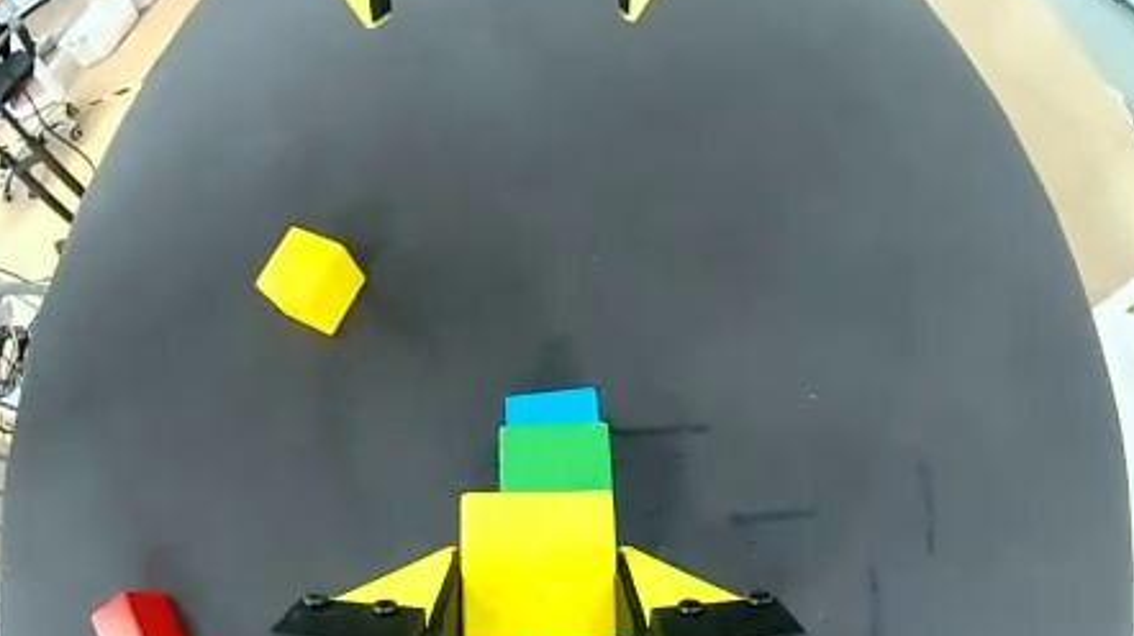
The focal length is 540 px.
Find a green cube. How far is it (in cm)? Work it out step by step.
Position in the image: (545, 455)
Endpoints: (501, 457), (609, 457)
Apparent size = 609 - 501 = 108 px
True size ≈ 2.8 cm
Distance from the camera = focal length * true size / apparent size = 540 * 2.8 / 108 = 14.0 cm
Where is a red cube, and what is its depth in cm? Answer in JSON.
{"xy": [139, 627], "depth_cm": 14.7}
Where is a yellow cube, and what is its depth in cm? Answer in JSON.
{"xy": [537, 550], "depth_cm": 11.0}
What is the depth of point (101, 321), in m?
0.23
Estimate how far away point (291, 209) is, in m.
0.25
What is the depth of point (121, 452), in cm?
20.2
